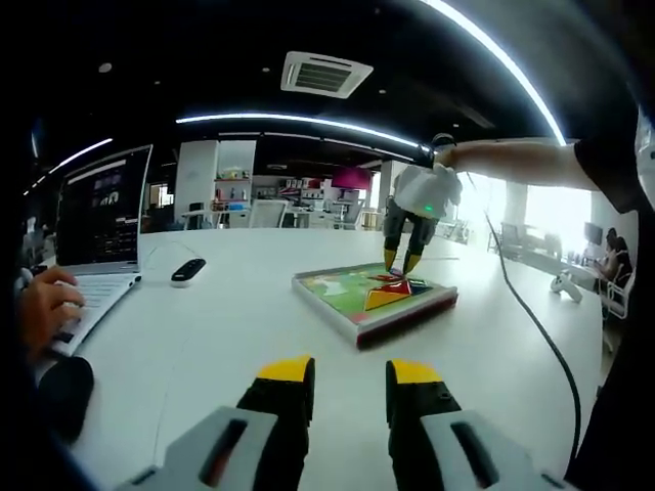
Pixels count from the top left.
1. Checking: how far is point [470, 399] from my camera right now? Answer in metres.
0.14 meters.
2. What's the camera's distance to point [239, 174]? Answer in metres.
3.34 meters.
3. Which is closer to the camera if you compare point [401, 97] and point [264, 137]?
Point [401, 97].
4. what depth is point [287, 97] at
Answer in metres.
2.52 meters.
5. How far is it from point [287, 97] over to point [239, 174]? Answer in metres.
1.61 meters.
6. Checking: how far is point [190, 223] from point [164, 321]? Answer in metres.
4.29 meters.
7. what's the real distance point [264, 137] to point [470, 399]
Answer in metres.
5.52 meters.
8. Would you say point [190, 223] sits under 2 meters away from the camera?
Nope.
